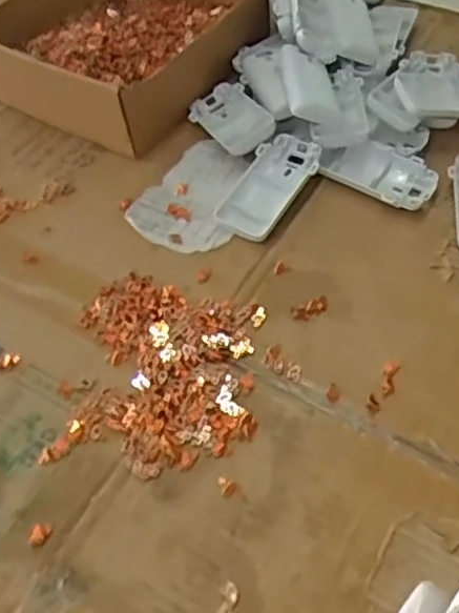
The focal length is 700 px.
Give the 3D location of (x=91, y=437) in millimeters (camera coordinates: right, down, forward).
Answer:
(-79, 76, 424)

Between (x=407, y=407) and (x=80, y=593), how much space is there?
8.13 inches

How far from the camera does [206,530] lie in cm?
39.0

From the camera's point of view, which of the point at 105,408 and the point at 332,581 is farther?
the point at 105,408

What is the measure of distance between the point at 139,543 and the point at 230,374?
0.356 feet

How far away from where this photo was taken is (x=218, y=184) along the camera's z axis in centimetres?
53.3

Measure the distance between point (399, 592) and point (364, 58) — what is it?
1.371 ft

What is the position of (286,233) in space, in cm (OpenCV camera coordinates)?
(4.1, -5.3, 49.8)

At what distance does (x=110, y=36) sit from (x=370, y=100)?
227mm

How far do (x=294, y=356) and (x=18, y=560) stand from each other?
7.49 inches

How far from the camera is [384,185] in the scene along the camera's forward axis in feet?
1.719

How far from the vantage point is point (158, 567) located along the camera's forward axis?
0.382 m

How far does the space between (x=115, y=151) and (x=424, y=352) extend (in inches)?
11.63

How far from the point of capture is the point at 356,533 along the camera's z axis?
0.384m

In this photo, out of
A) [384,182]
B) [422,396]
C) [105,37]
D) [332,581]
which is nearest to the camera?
[332,581]

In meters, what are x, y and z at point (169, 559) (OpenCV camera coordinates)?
(-0.030, 0.132, 0.384)

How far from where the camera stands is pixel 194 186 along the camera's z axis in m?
0.539

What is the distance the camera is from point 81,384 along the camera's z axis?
44.6 centimetres

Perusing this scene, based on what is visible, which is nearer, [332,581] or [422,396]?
[332,581]

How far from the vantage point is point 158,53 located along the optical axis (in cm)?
58.1

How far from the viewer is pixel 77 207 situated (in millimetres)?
535

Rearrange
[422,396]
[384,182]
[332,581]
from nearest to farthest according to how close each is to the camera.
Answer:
[332,581] < [422,396] < [384,182]

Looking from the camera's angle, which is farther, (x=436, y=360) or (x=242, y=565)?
(x=436, y=360)
